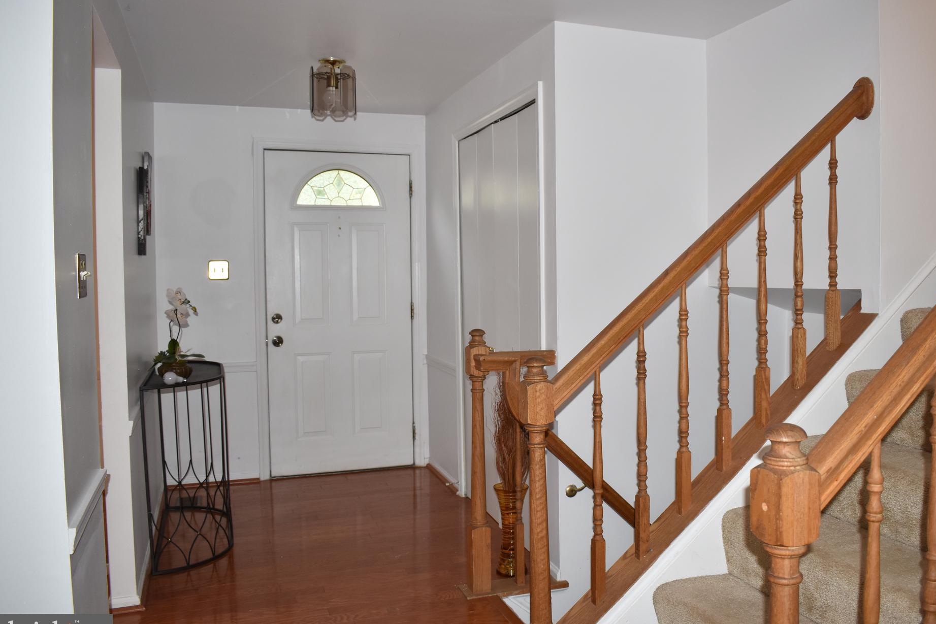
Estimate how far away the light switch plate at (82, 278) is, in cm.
200.5
